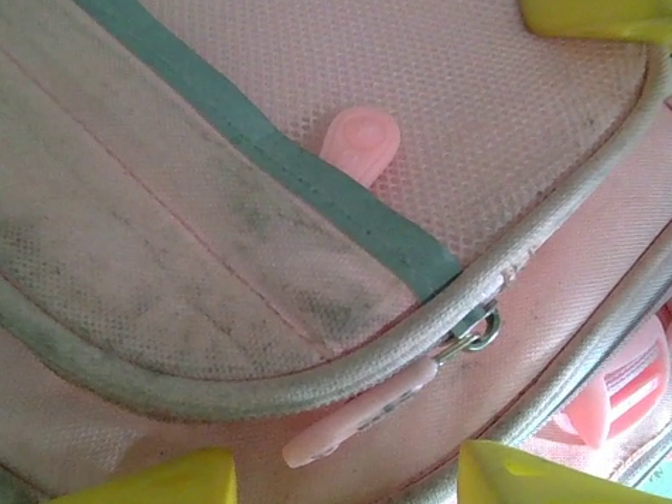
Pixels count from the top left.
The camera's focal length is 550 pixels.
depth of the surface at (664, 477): 21.5 cm
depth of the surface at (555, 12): 11.5 cm
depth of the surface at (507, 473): 7.7 cm
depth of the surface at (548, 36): 11.9 cm
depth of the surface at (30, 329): 8.5 cm
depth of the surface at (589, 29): 11.2 cm
